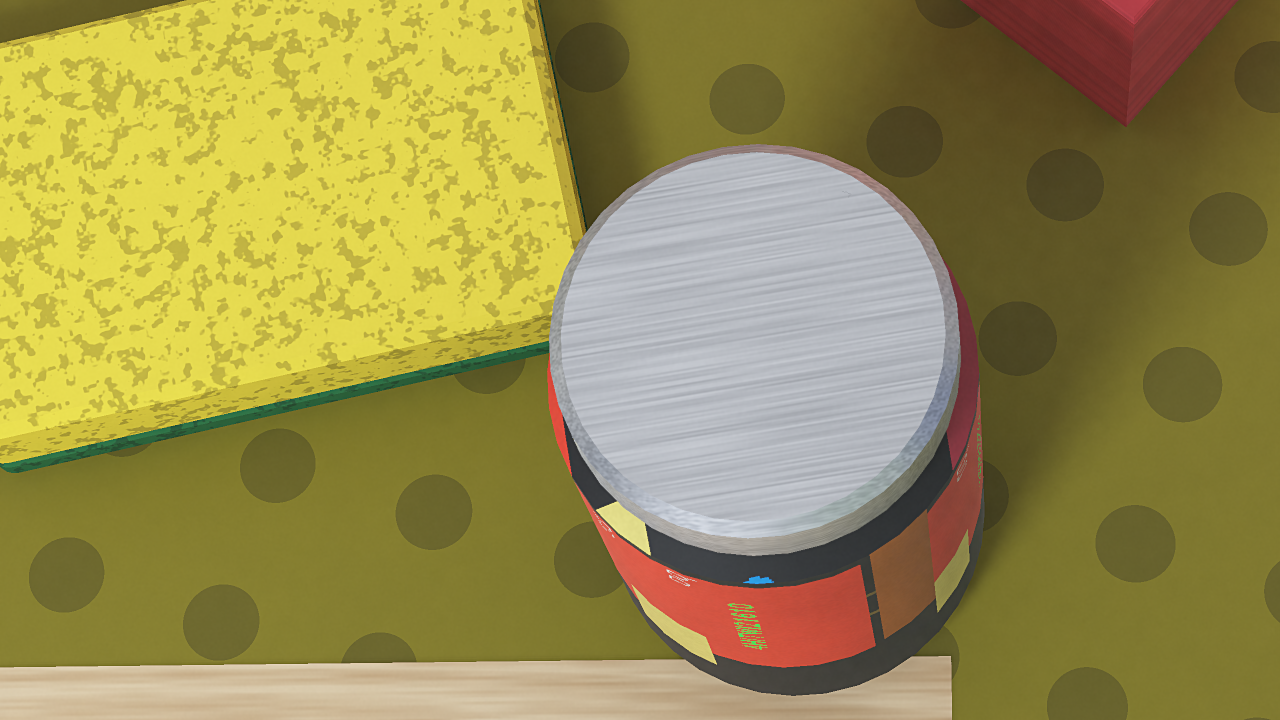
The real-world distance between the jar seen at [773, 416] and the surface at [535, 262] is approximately eleven centimetres.
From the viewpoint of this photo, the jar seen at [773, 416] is fifty centimetres away.
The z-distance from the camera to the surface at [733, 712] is sixty centimetres.
